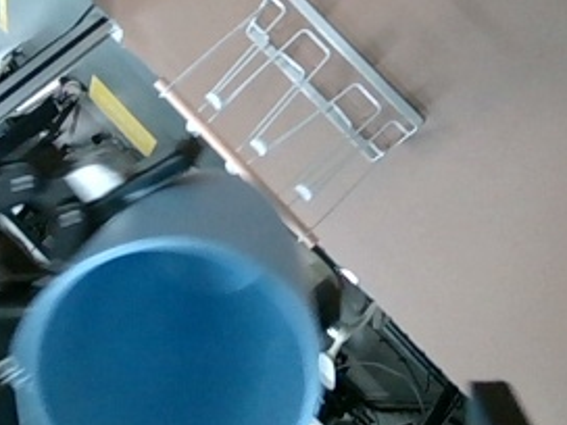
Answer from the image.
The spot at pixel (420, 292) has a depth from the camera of 122 cm.
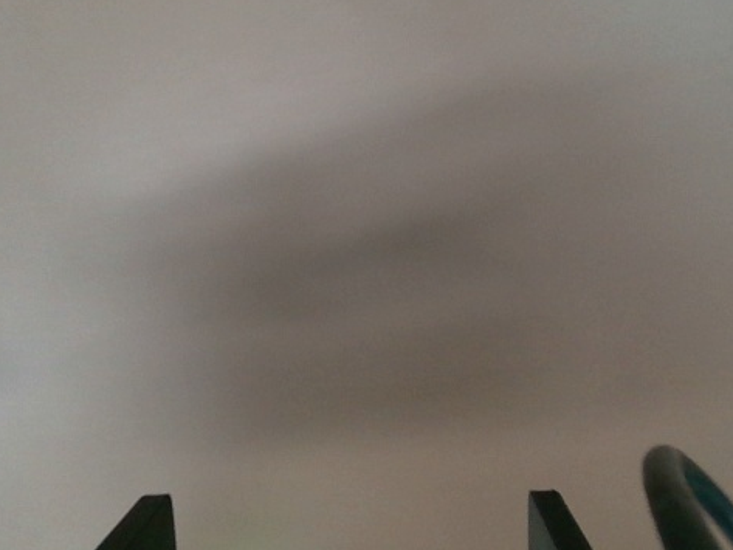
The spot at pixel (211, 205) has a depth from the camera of 58 cm.
